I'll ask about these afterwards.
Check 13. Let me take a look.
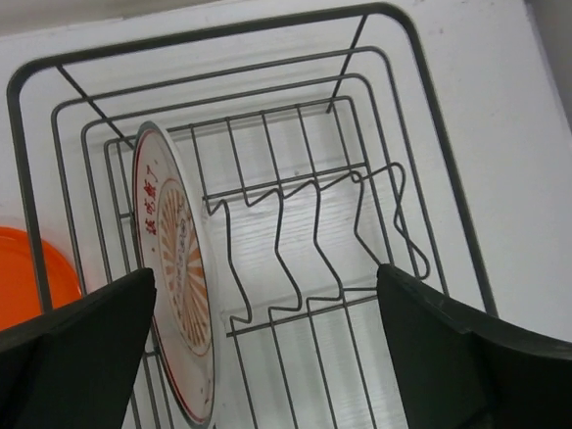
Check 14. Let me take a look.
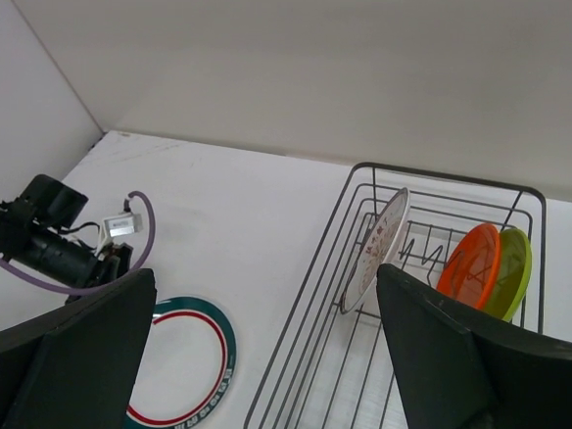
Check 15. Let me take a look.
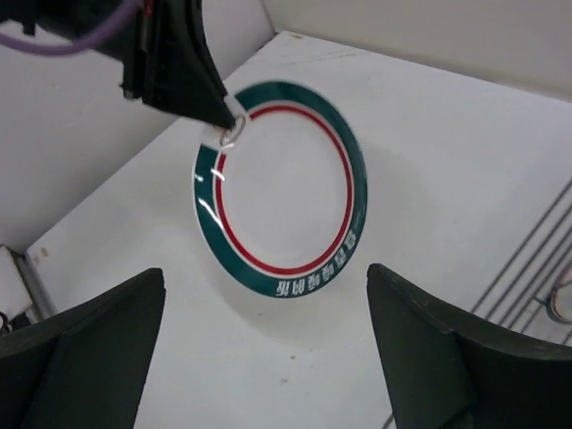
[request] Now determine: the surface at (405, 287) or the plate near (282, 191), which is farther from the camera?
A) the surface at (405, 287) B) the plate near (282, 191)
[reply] B
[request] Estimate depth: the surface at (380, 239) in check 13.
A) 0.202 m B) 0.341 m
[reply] B
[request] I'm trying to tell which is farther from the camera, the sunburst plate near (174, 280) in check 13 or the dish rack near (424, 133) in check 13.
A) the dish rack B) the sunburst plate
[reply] A
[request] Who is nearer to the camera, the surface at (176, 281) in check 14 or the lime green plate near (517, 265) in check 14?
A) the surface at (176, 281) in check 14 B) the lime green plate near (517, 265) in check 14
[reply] B
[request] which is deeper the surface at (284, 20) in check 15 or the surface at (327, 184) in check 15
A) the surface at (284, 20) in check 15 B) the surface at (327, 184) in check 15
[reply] A
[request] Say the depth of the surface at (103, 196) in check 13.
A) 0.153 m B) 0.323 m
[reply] B
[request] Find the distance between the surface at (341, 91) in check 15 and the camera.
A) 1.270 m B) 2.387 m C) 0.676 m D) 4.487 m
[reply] C
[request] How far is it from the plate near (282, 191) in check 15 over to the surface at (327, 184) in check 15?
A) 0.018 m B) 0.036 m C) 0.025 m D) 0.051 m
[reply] D
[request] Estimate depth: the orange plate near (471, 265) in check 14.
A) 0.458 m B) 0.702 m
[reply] A
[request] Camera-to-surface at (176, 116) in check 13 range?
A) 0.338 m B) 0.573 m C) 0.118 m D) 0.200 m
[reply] A
